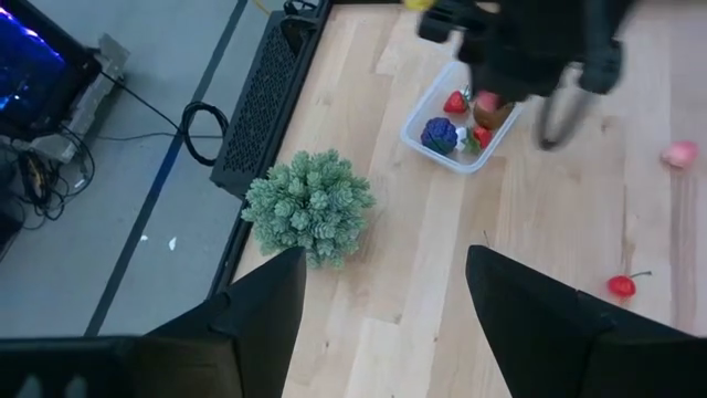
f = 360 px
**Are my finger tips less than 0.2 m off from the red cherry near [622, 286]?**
No

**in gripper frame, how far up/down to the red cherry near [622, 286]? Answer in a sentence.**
Shift 0.164 m down.

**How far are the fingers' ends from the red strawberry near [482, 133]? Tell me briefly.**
About 0.417 m from the red strawberry near [482, 133].

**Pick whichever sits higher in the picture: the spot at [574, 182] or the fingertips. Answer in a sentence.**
The spot at [574, 182] is higher in the picture.

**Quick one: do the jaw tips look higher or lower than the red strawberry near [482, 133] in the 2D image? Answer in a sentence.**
The jaw tips are lower in the 2D image.

